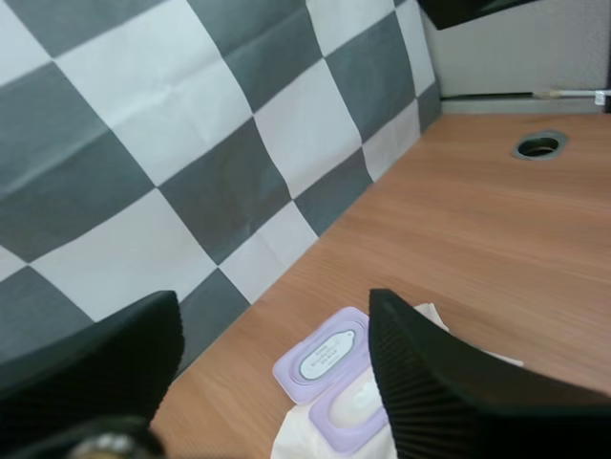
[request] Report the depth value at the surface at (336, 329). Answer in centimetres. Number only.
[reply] 38.9
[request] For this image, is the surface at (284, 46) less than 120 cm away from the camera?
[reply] Yes.
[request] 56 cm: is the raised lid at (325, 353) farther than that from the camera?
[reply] No.
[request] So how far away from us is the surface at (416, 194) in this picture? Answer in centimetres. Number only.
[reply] 60.9
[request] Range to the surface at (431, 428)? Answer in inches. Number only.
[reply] 2.8
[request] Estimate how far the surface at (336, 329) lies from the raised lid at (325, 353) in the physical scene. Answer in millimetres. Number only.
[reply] 30
